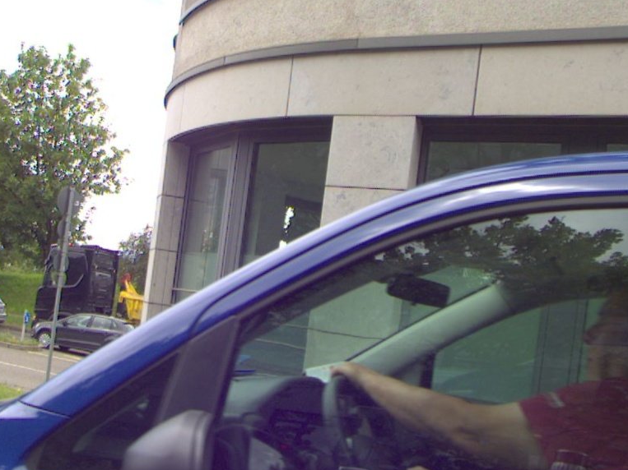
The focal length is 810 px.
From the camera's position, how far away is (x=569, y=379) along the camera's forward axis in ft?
4.40

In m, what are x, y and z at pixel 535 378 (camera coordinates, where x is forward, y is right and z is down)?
(1.35, 0.34, 0.22)

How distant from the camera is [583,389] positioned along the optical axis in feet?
4.53

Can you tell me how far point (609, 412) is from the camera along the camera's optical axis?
59.8 inches

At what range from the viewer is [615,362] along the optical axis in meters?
1.42

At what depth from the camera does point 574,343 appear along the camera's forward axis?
135 centimetres

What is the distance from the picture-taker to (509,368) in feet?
4.49

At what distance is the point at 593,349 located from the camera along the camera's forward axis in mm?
1372

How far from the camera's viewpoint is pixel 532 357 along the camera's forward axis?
133 cm

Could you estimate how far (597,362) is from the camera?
131 cm
